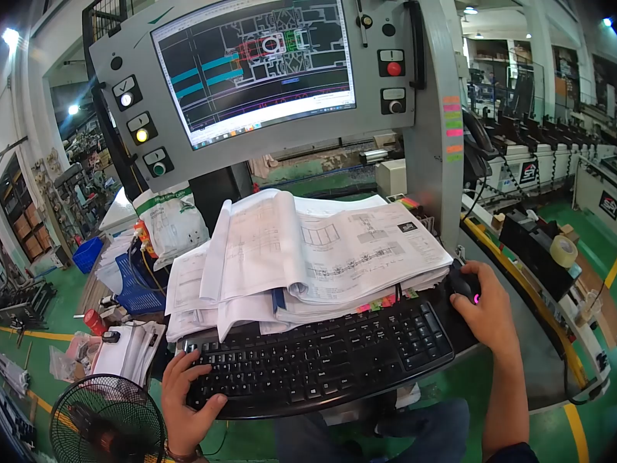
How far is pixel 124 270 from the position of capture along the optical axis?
75.5 centimetres

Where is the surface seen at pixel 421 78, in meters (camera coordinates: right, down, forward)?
(0.223, -0.304, 0.361)

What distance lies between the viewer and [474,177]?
1.461ft

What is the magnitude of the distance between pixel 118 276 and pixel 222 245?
0.74 meters

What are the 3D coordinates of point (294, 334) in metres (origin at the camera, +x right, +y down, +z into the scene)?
(-0.022, 0.162, 0.348)

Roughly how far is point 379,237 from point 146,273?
90.5 cm

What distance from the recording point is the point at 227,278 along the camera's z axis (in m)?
0.38

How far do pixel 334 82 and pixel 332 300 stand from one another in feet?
1.29

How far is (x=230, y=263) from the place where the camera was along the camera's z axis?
41.0 centimetres

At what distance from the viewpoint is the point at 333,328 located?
34.3 cm

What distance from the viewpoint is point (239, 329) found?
1.247 feet

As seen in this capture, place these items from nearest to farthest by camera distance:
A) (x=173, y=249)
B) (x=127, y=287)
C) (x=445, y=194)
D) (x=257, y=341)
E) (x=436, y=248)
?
(x=257, y=341)
(x=436, y=248)
(x=445, y=194)
(x=173, y=249)
(x=127, y=287)

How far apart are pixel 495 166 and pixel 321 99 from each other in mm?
2281

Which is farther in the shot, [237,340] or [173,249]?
[173,249]

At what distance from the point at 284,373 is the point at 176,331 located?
0.772 ft

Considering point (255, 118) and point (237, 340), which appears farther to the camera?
point (255, 118)

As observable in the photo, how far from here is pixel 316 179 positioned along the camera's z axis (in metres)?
3.92

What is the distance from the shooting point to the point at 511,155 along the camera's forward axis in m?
1.70

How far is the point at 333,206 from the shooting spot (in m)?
0.60

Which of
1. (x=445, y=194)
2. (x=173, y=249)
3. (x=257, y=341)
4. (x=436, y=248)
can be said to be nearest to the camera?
(x=257, y=341)

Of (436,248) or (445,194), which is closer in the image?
(436,248)

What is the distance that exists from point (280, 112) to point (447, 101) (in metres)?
0.33

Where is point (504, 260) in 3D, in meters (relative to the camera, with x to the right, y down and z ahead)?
(1.018, 0.148, 0.916)
